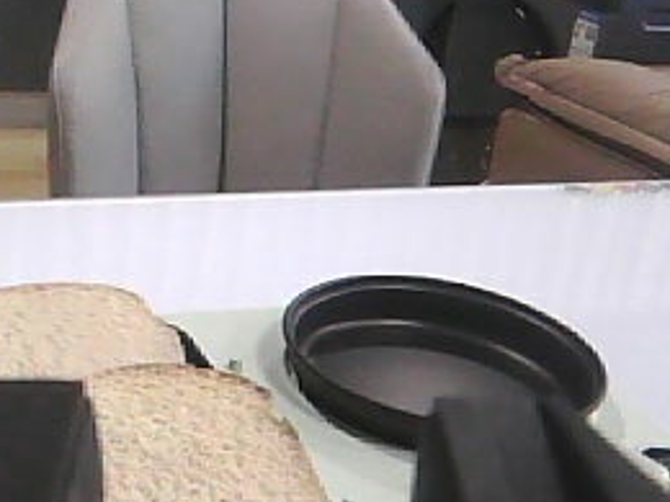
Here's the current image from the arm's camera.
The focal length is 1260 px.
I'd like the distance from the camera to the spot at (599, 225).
43.4 inches
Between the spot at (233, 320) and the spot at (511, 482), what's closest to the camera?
the spot at (511, 482)
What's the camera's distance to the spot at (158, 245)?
36.0 inches
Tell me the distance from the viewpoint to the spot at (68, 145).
53.2 inches
